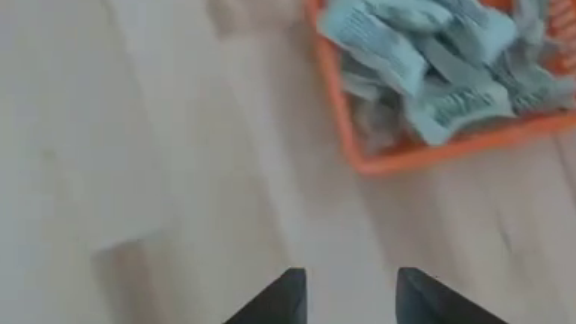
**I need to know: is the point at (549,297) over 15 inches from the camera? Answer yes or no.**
No

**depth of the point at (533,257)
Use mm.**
The point at (533,257) sits about 247 millimetres away.

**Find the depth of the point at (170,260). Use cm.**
Maybe 22.9 centimetres.

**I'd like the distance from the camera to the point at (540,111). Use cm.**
About 23.5 centimetres.

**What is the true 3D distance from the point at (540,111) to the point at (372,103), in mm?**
About 82 millimetres apart.

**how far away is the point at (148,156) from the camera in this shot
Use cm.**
23.6 centimetres.

